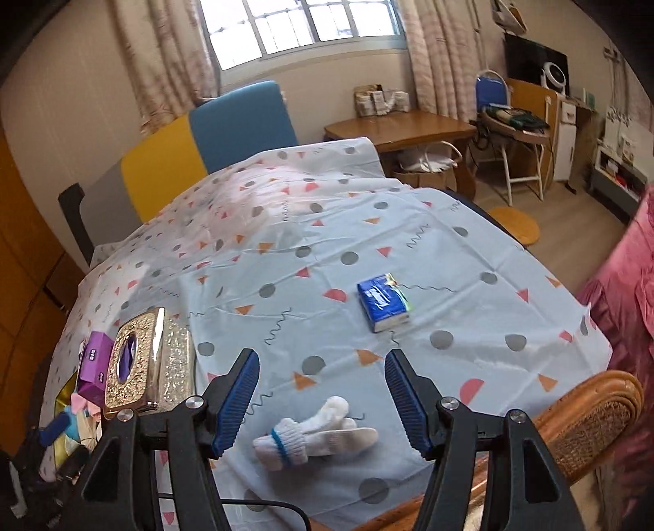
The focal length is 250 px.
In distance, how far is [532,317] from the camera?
0.833ft

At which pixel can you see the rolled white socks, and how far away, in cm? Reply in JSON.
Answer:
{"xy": [315, 435], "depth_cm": 22.2}

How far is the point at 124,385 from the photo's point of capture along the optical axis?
0.749 feet

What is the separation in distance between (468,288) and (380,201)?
0.943 ft

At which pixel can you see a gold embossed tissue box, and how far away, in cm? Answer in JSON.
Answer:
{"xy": [149, 368], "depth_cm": 24.5}

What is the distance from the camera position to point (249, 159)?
73.8cm

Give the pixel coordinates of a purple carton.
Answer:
[96,364]

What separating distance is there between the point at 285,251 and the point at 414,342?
0.30m

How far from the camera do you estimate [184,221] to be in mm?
777

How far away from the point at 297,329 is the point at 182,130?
944mm

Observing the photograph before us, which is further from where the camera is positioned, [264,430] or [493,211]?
[493,211]

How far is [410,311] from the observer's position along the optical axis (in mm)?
327

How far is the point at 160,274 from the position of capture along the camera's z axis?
23.19 inches

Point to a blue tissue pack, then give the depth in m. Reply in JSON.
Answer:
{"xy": [383, 302], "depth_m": 0.317}

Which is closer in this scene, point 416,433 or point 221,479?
point 416,433

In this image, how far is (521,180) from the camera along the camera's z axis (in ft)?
3.65

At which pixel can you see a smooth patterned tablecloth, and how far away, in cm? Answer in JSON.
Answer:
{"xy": [470, 262], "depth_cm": 35.1}

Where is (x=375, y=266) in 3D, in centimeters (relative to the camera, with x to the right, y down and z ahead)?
(8.7, -3.0, 40.2)

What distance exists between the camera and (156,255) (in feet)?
2.16

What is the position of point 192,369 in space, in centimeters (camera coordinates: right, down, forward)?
(-19.7, 12.9, 33.3)

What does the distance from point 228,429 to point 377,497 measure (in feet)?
0.71

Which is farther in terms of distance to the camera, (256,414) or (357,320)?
(357,320)
